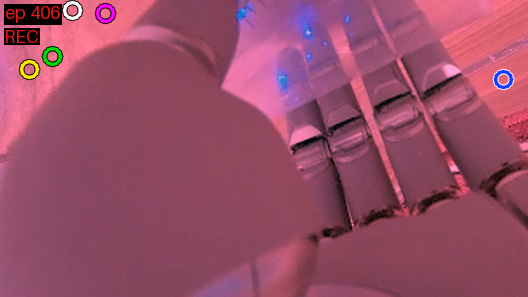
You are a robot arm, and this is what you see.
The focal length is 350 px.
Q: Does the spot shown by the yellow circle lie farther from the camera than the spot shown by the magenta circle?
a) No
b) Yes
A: b
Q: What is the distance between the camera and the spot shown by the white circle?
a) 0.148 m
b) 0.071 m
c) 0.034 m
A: a
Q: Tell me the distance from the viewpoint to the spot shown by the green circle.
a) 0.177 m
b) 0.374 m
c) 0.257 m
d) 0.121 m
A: a
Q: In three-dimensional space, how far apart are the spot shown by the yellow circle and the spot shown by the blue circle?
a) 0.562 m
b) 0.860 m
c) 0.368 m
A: c
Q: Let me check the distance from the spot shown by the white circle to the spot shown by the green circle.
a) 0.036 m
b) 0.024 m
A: a
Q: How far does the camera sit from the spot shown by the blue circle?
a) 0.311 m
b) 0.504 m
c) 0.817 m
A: a
